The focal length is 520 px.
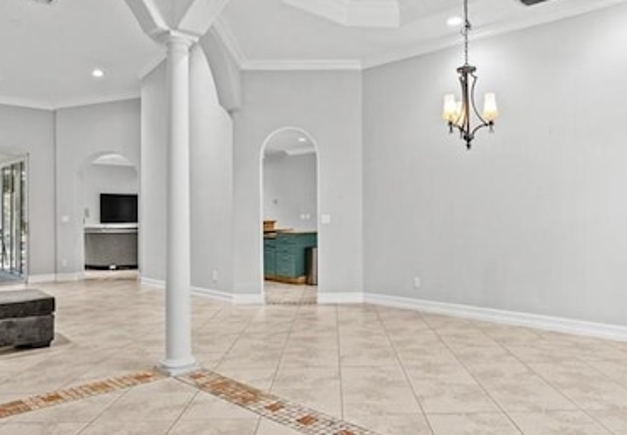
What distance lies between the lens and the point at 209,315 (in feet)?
21.7

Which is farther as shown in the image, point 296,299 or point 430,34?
point 296,299

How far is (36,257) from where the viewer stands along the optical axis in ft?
33.3

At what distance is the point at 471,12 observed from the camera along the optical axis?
5503 mm

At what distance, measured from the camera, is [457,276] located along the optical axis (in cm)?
625

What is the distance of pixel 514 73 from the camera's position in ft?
18.7

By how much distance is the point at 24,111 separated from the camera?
10.1 meters

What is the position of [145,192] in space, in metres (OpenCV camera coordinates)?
(-2.77, -0.42, 9.07)

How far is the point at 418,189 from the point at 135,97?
19.2ft

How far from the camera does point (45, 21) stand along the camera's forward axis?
21.0ft

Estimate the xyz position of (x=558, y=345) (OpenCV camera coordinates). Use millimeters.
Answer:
(2326, 1211, 4796)

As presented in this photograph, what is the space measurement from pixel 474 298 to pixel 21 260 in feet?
27.4

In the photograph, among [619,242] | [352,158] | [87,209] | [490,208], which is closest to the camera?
[619,242]

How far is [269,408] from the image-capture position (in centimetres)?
344

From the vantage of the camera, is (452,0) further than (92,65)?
No

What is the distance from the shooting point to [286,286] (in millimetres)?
9209

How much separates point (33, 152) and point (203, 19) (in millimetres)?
7373

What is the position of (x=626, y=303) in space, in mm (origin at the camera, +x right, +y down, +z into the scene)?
(3062, 836, 4883)

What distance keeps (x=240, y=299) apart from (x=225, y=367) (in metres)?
2.97

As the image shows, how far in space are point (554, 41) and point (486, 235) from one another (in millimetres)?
2247

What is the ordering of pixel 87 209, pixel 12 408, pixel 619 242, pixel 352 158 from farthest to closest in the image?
pixel 87 209
pixel 352 158
pixel 619 242
pixel 12 408

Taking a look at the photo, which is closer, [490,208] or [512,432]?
[512,432]

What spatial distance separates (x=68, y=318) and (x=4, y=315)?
1693mm
